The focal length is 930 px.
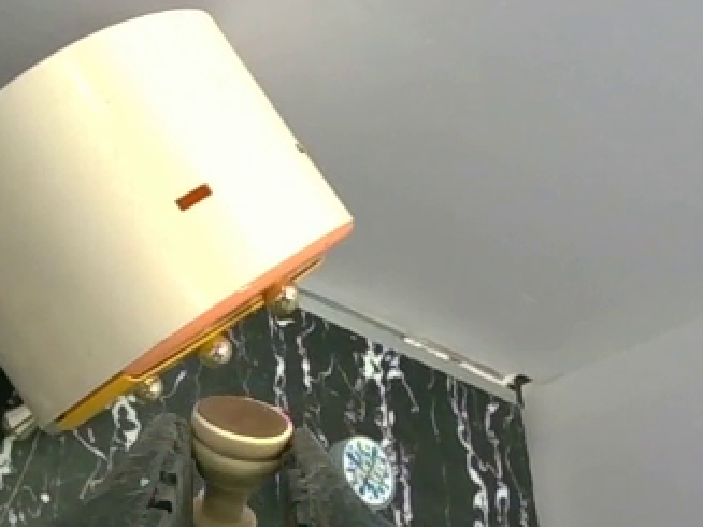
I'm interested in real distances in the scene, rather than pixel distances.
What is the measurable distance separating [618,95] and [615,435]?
0.451 m

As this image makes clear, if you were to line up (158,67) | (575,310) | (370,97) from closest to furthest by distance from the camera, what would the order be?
(158,67), (370,97), (575,310)

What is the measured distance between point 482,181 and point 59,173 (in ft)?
1.415

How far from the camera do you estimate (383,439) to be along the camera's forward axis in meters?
0.916

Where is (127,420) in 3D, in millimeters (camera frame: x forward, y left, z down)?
(704, 174, 122)

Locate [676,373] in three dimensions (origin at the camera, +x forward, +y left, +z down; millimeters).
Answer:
(1040, -347, 120)

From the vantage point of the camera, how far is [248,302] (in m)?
0.537

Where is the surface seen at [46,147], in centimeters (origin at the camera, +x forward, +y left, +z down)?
(49.7, 16.7, -6.3)

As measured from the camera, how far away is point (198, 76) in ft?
1.786

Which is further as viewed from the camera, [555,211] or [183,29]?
[555,211]

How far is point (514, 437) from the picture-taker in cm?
108.8

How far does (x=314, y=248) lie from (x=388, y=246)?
361 millimetres

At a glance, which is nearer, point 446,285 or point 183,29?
point 183,29

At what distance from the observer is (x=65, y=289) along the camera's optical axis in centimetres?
50.2

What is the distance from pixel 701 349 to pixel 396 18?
56.0cm

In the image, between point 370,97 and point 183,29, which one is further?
point 370,97

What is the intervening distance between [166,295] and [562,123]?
0.414 metres

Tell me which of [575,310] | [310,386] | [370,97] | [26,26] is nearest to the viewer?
[26,26]

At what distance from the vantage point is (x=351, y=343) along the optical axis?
94.9 cm

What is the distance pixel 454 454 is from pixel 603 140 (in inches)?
14.47

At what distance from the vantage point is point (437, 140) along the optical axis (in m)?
0.785

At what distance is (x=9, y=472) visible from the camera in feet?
2.003

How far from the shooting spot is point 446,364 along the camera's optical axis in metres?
1.051
